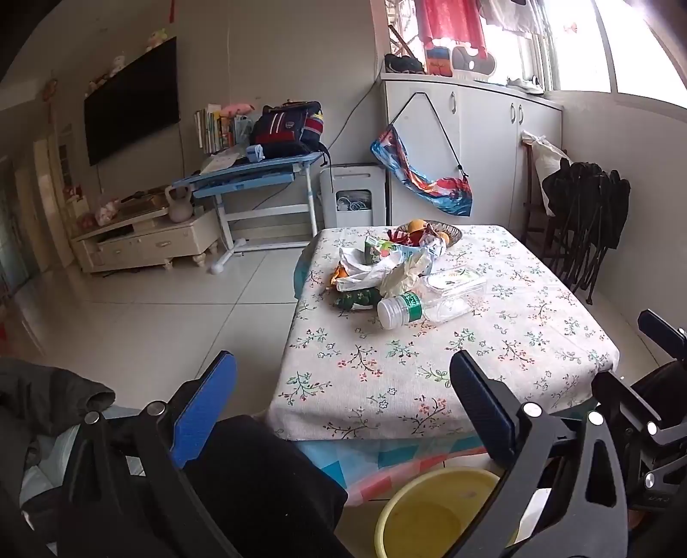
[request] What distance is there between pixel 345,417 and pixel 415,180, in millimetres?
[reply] It comes to 1308 millimetres.
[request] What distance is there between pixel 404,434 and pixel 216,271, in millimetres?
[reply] It comes to 1453 millimetres.
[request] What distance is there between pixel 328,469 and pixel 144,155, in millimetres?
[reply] It comes to 2256 millimetres.
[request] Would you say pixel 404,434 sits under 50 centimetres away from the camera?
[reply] Yep
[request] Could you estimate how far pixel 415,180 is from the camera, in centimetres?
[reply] I'd estimate 130.1 centimetres.
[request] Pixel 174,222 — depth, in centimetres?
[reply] It's about 139.6 centimetres away.
